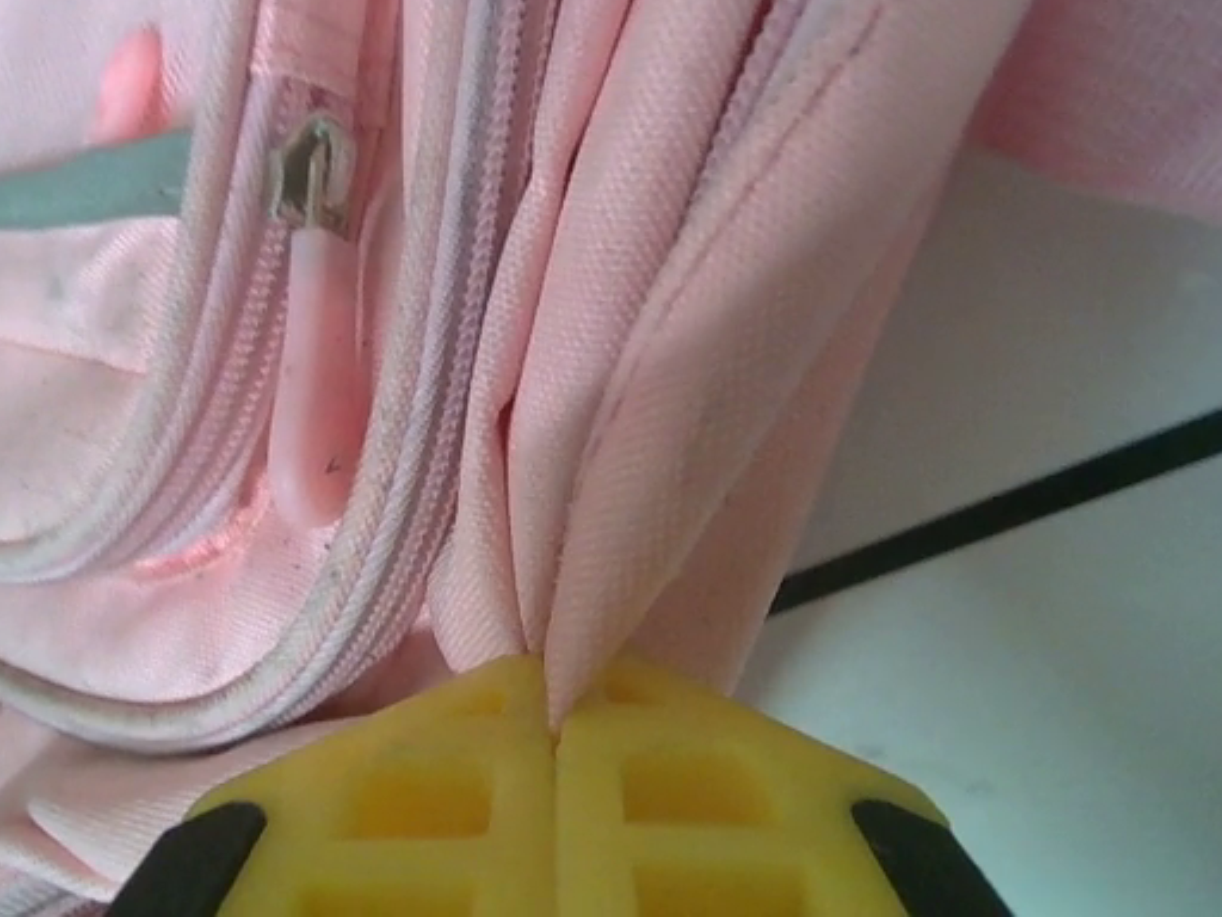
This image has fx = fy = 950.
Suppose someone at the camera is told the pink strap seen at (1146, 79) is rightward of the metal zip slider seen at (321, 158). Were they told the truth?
yes
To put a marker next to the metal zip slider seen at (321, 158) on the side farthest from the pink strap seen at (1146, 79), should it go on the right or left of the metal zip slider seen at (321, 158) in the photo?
left
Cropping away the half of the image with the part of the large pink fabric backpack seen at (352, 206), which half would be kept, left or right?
right
